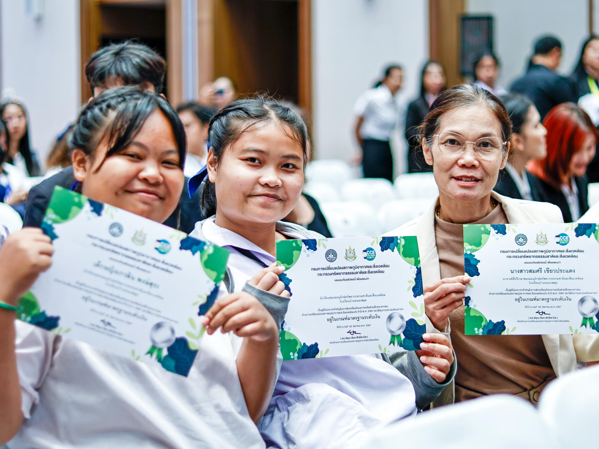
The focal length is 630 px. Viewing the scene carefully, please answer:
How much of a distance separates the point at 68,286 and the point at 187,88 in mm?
7125

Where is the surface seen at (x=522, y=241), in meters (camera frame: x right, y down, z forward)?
(0.58, 0.04, 1.65)

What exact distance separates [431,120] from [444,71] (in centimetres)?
589

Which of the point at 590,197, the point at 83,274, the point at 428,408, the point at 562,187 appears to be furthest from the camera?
the point at 590,197

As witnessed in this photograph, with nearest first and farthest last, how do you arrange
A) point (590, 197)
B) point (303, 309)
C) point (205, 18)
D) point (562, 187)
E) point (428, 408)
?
point (303, 309)
point (428, 408)
point (562, 187)
point (590, 197)
point (205, 18)

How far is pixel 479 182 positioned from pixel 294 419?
0.89m

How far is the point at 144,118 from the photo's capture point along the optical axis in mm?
1296

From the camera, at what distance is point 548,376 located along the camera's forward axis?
185 centimetres

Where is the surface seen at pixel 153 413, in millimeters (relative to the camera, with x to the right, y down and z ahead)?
(-280, 362, 1201)

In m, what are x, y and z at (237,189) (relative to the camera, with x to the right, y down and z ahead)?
(-0.16, -0.09, 1.59)

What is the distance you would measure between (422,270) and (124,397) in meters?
1.03

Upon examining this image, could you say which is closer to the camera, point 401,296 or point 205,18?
point 401,296

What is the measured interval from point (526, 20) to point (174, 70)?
4.83 meters

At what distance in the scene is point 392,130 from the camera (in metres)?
7.46

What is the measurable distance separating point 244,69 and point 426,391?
25.1 feet

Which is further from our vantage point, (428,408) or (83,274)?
(428,408)

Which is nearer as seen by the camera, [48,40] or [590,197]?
[590,197]

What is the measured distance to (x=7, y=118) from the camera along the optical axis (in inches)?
227

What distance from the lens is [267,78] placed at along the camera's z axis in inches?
371

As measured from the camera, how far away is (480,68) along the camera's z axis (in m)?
7.24

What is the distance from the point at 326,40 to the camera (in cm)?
775

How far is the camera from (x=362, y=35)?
25.6 feet

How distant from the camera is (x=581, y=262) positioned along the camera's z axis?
65.0 inches
